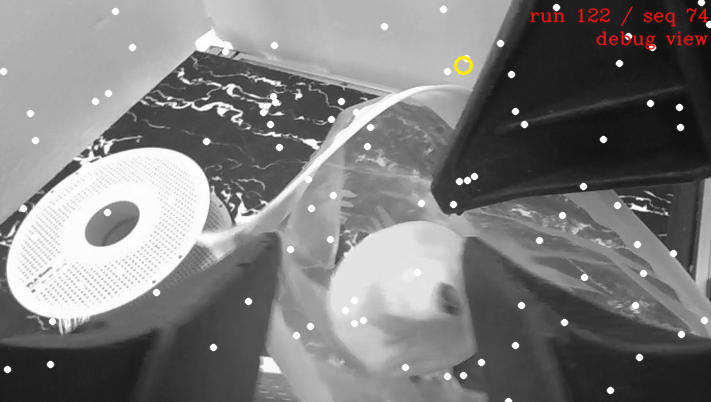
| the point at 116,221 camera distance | 18.6 in |
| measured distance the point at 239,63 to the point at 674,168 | 26.7 in |
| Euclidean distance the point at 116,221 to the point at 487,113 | 17.8 in |
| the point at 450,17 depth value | 20.6 in |
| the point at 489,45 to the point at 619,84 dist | 18.0 in |
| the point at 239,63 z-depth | 27.5 in |
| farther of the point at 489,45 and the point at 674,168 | the point at 489,45 |
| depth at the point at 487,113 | 5.0 in |
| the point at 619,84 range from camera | 4.3 in |
